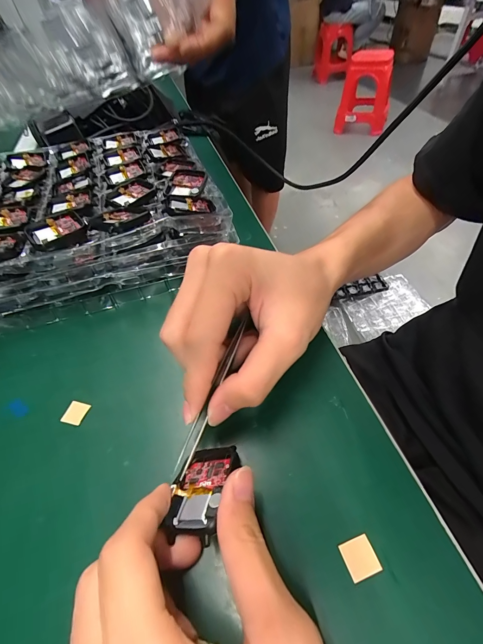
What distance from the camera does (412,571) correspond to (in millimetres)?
145

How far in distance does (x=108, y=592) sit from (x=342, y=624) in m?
0.106

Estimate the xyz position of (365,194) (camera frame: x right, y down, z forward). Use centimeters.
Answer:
(72.3, -74.1, 177.0)

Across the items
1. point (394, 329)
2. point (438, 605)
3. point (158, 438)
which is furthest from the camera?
point (394, 329)

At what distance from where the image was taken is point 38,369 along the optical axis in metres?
0.237

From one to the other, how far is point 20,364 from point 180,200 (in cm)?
19.4

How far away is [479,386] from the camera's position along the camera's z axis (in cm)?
31.6

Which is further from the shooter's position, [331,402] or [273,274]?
[331,402]

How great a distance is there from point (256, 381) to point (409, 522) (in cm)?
10.6

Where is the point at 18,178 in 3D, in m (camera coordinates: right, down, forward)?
(-0.257, -0.165, 0.351)

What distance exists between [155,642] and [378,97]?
253.4 cm

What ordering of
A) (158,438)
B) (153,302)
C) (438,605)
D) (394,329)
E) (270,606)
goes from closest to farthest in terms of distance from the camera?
(270,606) → (438,605) → (158,438) → (153,302) → (394,329)

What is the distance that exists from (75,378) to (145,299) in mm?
90

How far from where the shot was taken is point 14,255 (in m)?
0.242

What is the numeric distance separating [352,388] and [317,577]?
0.341 ft

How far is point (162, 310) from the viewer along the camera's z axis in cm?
28.7

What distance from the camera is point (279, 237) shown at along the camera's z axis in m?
1.540

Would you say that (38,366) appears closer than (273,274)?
No

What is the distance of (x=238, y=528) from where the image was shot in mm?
133

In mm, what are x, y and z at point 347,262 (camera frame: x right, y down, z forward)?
(82, -46, 235)

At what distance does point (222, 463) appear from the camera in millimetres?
169

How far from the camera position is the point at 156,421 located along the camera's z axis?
0.205 meters

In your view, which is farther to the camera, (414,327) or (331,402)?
(414,327)
